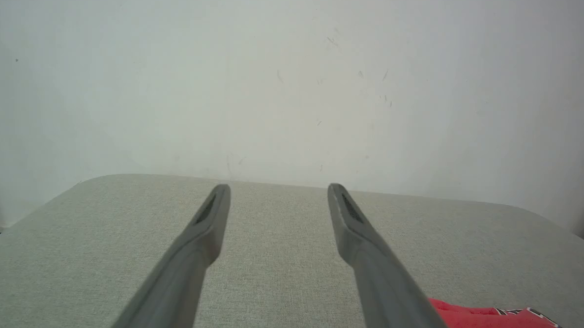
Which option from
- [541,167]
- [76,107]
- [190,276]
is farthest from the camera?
[541,167]

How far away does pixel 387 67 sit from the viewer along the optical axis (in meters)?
0.60

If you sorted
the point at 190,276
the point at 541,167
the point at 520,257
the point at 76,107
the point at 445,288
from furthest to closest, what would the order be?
the point at 541,167, the point at 76,107, the point at 520,257, the point at 445,288, the point at 190,276

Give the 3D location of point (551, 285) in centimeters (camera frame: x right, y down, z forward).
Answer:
(37.1, 17.3, 31.8)

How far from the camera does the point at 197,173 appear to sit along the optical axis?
2.256 ft

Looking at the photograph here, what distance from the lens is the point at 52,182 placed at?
683 millimetres

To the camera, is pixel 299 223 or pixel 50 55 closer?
pixel 299 223

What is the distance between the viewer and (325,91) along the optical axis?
61.6 centimetres

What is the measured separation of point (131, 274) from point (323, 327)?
216 mm

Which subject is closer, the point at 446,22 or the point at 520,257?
the point at 520,257

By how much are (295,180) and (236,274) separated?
0.45 metres

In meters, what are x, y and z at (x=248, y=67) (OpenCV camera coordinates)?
(-0.104, -0.233, 0.586)

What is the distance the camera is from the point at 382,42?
0.58m

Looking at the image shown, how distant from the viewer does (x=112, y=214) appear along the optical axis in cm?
36.1

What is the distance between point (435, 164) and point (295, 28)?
1.770 feet

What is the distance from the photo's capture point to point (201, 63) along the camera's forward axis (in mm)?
577

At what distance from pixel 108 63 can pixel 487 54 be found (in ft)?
3.06

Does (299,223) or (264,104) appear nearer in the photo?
(299,223)

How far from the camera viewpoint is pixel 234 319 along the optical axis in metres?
0.22

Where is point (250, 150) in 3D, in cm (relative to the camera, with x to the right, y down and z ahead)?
(-11.4, -3.7, 66.8)

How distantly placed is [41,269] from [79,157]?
0.53 m

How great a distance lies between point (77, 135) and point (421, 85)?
3.023ft

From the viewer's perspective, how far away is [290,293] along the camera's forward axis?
0.26 m
